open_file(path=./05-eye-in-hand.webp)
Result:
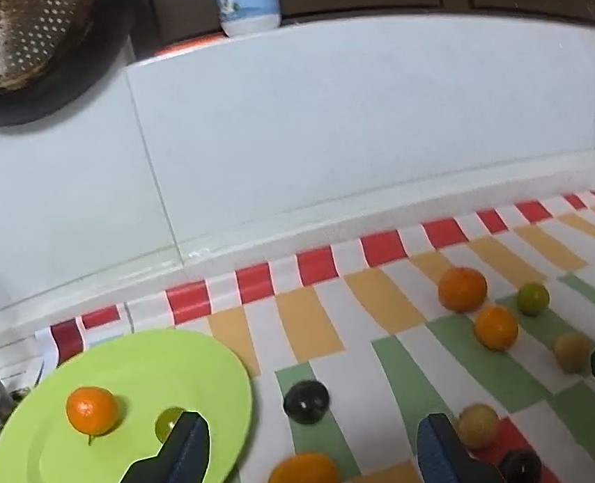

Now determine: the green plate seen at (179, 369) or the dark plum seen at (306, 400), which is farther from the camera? The green plate lies farther out.
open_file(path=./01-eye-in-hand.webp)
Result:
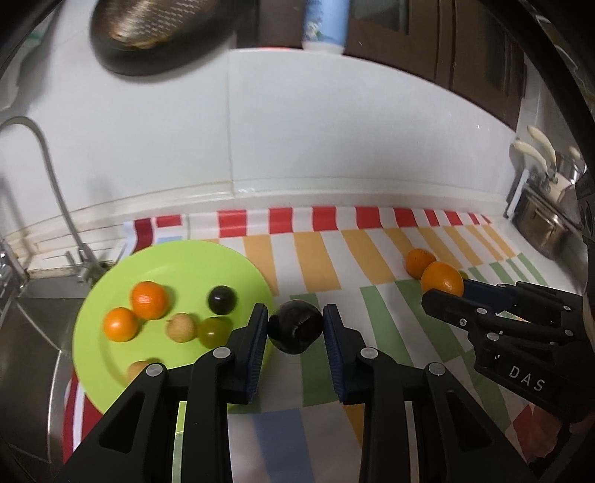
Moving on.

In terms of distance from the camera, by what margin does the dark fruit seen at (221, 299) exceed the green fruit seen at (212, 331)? About 2.7 centimetres.
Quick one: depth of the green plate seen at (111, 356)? It's 14.8 centimetres away.
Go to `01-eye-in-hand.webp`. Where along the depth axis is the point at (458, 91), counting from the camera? Approximately 30.0 centimetres.
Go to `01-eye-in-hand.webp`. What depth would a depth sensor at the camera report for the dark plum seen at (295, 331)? 10.9 centimetres.
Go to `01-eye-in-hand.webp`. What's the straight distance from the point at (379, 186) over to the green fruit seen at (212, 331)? It's about 32.7 centimetres.
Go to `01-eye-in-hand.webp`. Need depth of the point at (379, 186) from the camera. Its depth is about 35.2 centimetres.
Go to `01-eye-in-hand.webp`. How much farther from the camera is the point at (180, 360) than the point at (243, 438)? The point at (180, 360) is farther by 4.0 centimetres.
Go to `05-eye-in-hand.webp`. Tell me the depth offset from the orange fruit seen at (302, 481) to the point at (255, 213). 24.4 centimetres farther.
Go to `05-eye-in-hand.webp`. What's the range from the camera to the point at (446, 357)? Looks like 29.2 centimetres.
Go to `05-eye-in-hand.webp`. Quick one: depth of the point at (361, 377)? Estimated at 29.3 centimetres.
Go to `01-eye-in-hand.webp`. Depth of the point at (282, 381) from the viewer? I'd estimate 16.4 centimetres.
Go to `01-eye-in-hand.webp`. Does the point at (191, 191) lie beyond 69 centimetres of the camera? No
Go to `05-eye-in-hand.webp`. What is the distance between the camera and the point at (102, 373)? The depth is 33.5 centimetres.
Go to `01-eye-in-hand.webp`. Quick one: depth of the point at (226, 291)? About 19.8 centimetres from the camera.
